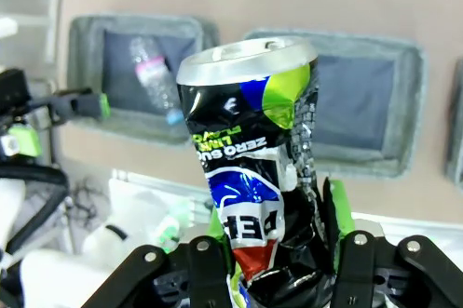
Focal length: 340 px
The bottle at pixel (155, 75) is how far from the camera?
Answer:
59 cm
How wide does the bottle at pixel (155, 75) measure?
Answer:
6 cm
